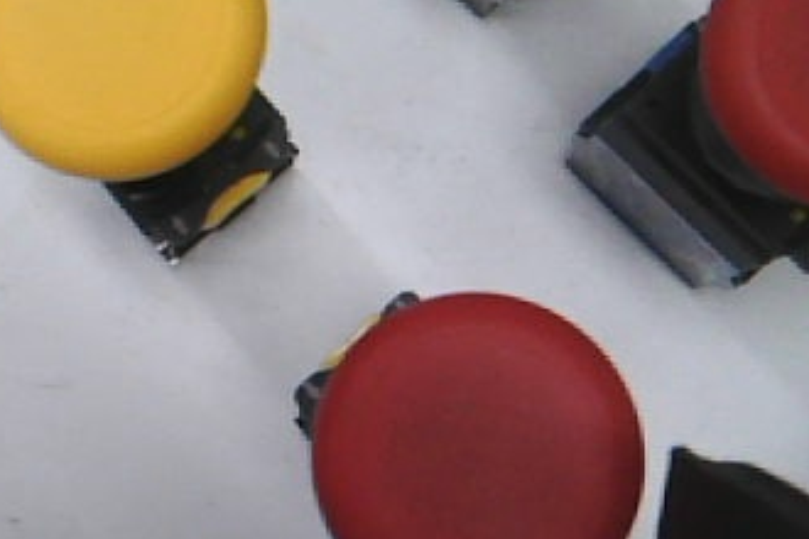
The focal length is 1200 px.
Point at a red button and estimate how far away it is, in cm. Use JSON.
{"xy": [476, 447], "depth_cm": 13.9}
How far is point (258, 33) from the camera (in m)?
0.15
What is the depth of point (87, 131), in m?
0.14
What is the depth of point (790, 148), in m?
0.14
